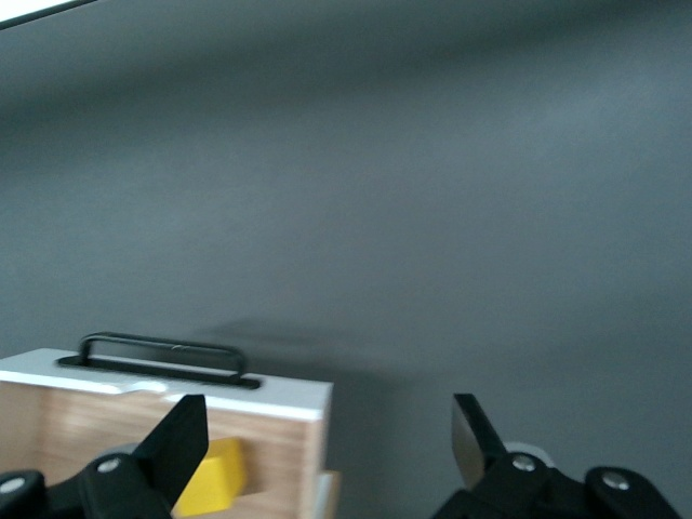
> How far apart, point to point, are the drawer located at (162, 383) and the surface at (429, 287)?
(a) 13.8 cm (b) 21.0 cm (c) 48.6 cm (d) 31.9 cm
(d)
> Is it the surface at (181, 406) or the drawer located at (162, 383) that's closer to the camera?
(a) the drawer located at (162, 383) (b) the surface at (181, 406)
(b)
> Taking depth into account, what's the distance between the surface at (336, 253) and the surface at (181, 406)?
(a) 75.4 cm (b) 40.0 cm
(b)
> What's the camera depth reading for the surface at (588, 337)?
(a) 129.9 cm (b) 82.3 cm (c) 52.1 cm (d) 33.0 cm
(c)
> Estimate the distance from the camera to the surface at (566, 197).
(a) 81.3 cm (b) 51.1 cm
(b)
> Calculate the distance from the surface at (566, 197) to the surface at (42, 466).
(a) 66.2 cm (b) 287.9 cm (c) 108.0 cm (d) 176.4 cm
(a)
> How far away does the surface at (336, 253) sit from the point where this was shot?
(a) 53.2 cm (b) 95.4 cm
(a)
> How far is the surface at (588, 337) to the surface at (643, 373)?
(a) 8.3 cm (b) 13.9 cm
(a)
